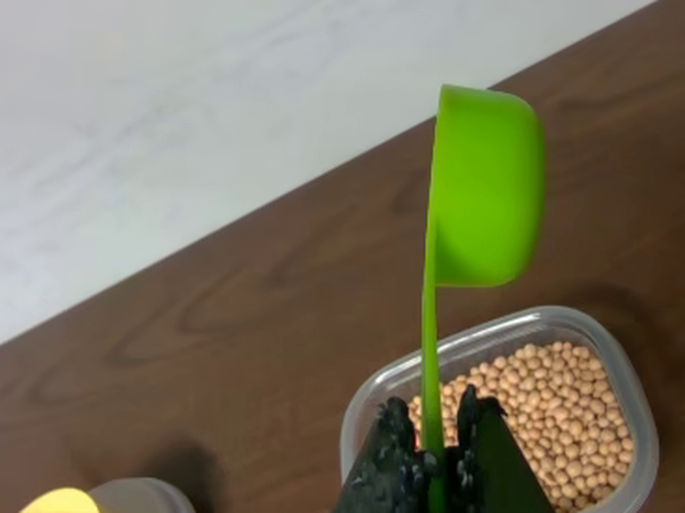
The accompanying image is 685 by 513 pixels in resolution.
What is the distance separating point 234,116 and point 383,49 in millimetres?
151

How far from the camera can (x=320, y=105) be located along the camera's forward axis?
22.46 inches

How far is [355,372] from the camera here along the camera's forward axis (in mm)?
463

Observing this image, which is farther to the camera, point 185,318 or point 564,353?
point 185,318

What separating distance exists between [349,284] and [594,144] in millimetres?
230

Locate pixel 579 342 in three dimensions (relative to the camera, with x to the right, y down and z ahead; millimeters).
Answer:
(127, 46, 313)

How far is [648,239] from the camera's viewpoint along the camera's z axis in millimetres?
385

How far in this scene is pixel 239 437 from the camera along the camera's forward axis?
0.491m

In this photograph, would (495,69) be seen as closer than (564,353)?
No

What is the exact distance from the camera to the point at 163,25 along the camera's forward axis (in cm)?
51.0

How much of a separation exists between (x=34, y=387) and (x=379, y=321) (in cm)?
42.6

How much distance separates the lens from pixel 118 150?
0.592 m

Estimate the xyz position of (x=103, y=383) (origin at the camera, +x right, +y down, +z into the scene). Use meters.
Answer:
(-0.231, 0.124, 0.629)

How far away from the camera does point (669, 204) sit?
0.390m

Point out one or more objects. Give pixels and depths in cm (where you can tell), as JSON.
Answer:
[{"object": "clear tub", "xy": [644, 443]}, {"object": "green scoop", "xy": [486, 181], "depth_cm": 11.7}]

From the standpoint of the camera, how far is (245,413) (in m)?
0.502

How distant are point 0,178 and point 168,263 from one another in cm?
17.4

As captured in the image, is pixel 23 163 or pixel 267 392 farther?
pixel 23 163
